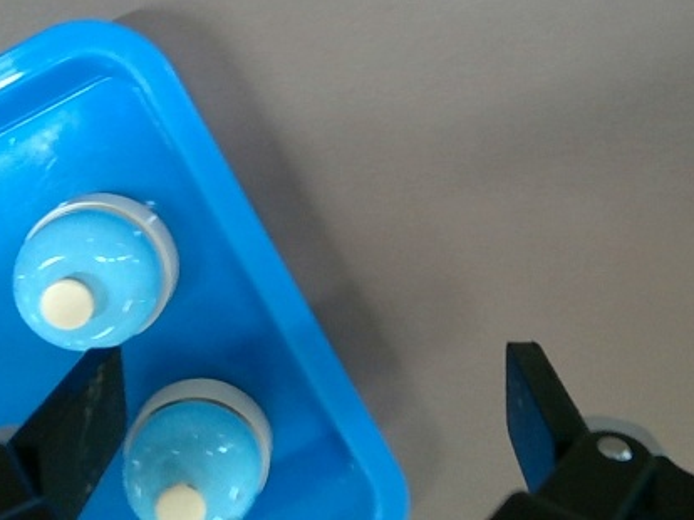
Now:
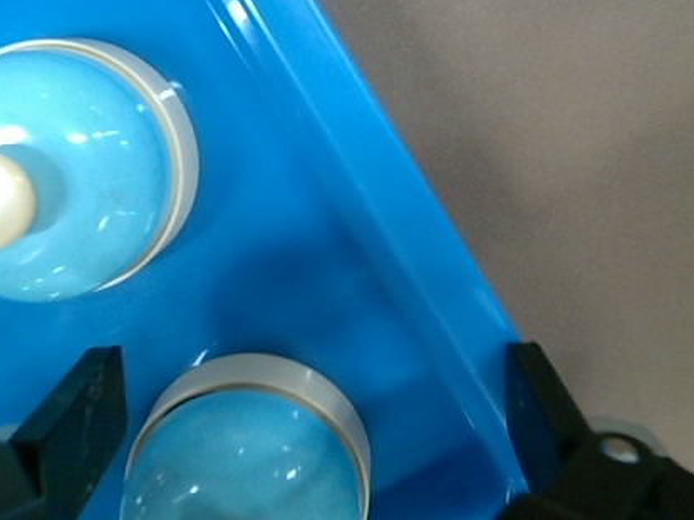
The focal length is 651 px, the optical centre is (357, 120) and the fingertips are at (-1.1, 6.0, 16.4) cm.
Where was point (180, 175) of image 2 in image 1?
[169, 275]
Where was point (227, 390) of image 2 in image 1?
[190, 401]
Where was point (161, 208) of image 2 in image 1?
[158, 296]
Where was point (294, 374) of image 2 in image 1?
[230, 394]
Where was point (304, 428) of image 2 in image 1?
[234, 427]
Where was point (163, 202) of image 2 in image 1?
[159, 292]
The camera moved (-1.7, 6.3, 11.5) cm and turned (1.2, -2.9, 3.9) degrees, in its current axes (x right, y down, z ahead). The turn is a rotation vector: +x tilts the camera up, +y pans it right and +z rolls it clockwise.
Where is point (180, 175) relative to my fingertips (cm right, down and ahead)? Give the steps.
Match in image 1: (169, 275)
Lens distortion: small
Without the rotation = (169, 275) rotated by (-1.2, 2.9, -3.9) degrees = (215, 299)
Disparity in y = 299 - 175 = 124 px
Pixels from centre = 299 - 120 = 179 px
Depth = (focal length * move down - pixels from centre * move ahead) / disparity = (651 * 6.3 - 179 * 11.5) / 124 = (4101.3 - 2058.5) / 124 = 2042.8 / 124 = 16.5 cm
Right of the camera = (x - centre x) * depth / focal length = (180 - 357) * 16.5 / 651 = -4.5 cm
Down from the camera = (y - centre y) * depth / focal length = (175 - 120) * 16.5 / 651 = 1.4 cm
Offset = (right, down, depth) - fingertips = (-4.5, 1.4, 16.5) - (-1.1, 6.0, 16.4) = (-3.4, -4.6, 0.1) cm
If I closed now, would that point be between the fingertips? no
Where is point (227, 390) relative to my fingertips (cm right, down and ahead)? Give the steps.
Match in image 1: (190, 401)
Lens distortion: small, but the point shifts too little to triangulate reliably
Estimated depth: about 15.9 cm
Right of the camera = (x - centre x) * depth / focal length = (227 - 357) * 15.9 / 651 = -3.2 cm
Down from the camera = (y - centre y) * depth / focal length = (390 - 120) * 15.9 / 651 = 6.6 cm
Offset = (right, down, depth) - fingertips = (-3.2, 6.6, 15.9) - (-1.1, 6.0, 16.4) = (-2.1, 0.6, -0.5) cm
If I closed now, would that point be between the fingertips? maybe
